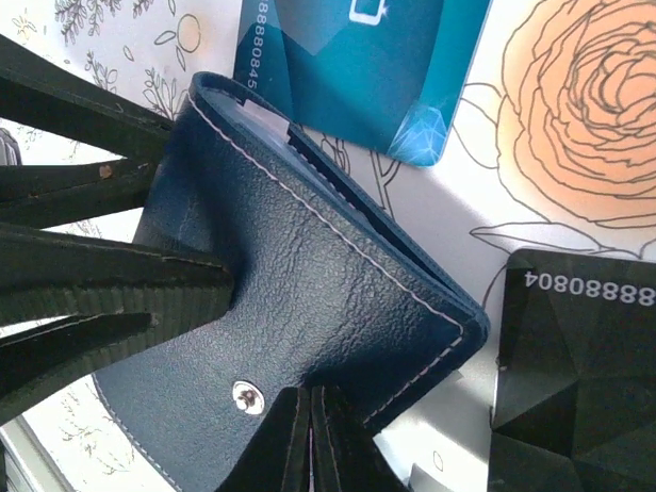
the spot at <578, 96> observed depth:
0.07m
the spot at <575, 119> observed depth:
0.07m
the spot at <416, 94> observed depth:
0.08m
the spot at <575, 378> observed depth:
0.08m
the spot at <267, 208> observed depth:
0.09m
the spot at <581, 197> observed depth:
0.07m
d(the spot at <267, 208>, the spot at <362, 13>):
0.04m
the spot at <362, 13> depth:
0.08m
